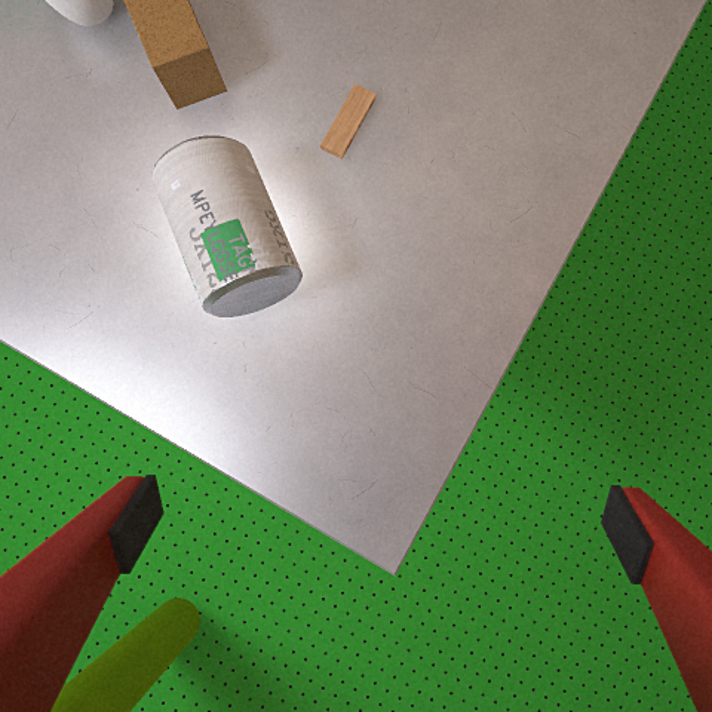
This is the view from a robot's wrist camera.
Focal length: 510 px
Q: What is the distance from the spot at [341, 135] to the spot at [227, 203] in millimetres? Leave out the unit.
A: 134
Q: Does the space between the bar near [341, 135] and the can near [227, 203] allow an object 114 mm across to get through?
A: no
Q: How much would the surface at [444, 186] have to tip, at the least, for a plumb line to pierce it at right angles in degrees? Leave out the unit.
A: 0
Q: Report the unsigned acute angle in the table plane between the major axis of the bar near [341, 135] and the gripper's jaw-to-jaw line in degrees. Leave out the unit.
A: 65
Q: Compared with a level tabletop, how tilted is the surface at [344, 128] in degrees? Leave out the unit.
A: 1
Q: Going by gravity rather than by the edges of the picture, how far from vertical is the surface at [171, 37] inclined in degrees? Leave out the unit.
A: 90
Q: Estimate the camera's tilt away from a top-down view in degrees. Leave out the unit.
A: 9
